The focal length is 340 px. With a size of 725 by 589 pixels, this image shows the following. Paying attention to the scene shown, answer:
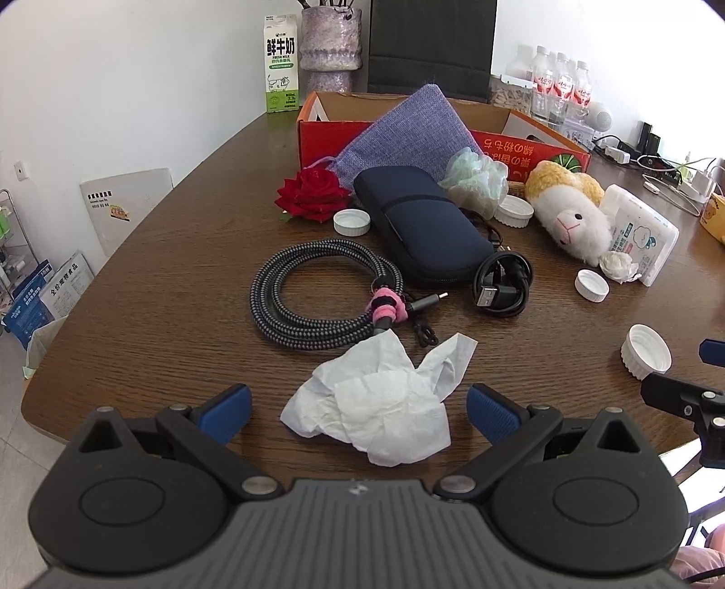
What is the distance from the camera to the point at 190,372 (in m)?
0.17

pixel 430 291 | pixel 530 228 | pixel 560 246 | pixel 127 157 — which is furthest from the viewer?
pixel 127 157

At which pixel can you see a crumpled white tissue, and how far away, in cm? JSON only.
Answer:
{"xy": [375, 407], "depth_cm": 13.1}

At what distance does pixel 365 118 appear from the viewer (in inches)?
18.75

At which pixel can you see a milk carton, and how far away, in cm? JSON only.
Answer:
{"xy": [281, 68], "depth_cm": 58.3}

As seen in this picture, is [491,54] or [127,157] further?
[127,157]

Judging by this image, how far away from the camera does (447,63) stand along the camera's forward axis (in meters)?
0.55

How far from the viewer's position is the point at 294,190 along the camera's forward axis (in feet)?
0.89

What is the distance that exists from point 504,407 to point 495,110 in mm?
534

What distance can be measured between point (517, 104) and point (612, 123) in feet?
1.04

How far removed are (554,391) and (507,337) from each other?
0.05m

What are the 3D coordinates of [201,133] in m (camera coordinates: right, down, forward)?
(-0.434, -0.465, 0.771)

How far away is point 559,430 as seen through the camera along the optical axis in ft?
0.27

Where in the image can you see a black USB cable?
(500, 282)

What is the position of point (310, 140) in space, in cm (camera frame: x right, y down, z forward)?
(-4.6, -15.3, 29.0)

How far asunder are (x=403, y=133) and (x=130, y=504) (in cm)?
31.3

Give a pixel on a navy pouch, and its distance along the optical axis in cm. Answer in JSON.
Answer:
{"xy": [421, 222], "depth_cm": 22.8}

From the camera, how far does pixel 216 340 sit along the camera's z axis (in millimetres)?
185

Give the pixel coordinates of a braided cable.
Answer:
(316, 295)

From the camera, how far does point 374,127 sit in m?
0.28

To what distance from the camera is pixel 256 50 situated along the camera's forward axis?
24.49 inches

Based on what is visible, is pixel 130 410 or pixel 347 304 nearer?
pixel 130 410

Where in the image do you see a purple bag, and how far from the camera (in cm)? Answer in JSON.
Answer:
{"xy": [408, 135], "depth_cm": 28.0}
